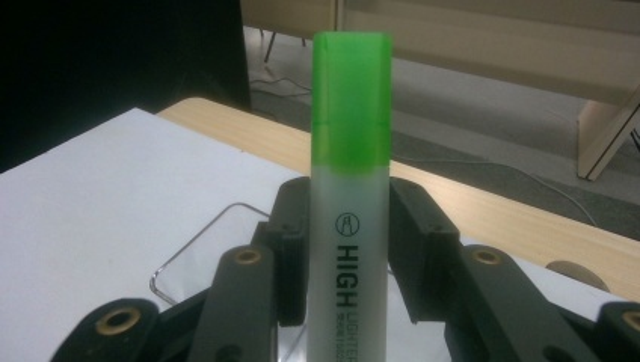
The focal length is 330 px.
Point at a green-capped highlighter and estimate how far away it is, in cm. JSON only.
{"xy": [352, 55], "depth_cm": 7.8}
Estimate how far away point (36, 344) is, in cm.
22.0
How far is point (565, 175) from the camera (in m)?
1.397
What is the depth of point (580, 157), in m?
1.413
